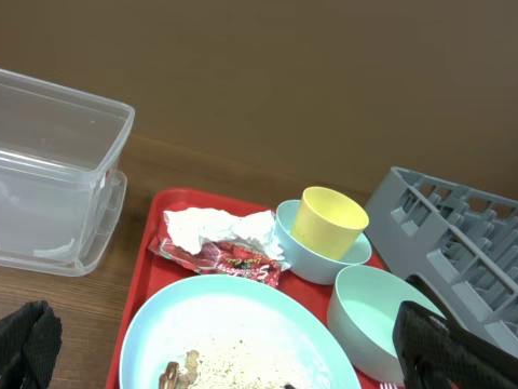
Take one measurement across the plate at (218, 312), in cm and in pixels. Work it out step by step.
Real span ≈ 16.9 cm
Edge pixels: (127, 331), (327, 331)
Span in pixels = 327 - 127 = 200 px
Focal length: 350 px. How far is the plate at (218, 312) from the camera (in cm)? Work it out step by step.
Depth = focal length × real span / span in pixels = 350 × 16.9 / 200 = 29.6 cm
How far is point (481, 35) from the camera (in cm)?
55.5
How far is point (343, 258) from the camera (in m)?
0.386
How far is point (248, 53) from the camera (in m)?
0.547
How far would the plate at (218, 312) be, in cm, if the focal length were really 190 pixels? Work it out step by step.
Depth = focal length × real span / span in pixels = 190 × 16.9 / 200 = 16.1 cm
